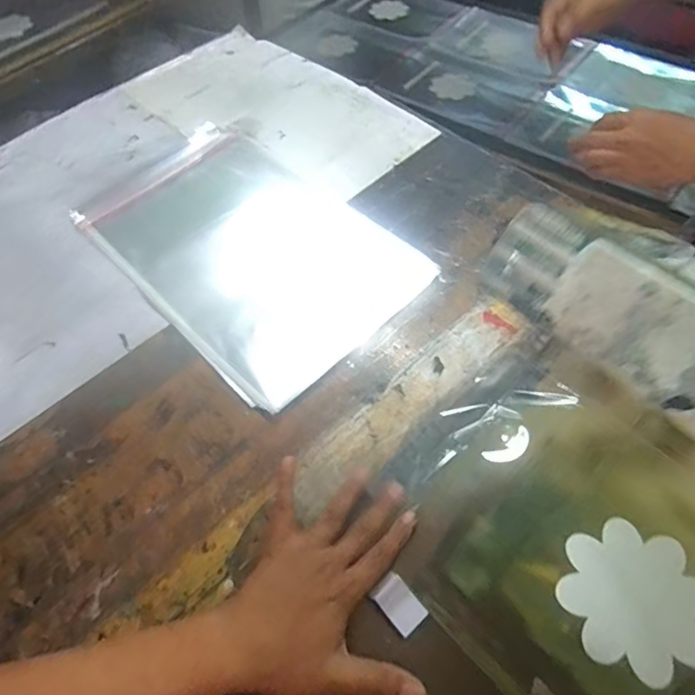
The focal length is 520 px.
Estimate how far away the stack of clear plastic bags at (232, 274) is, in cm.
62.8
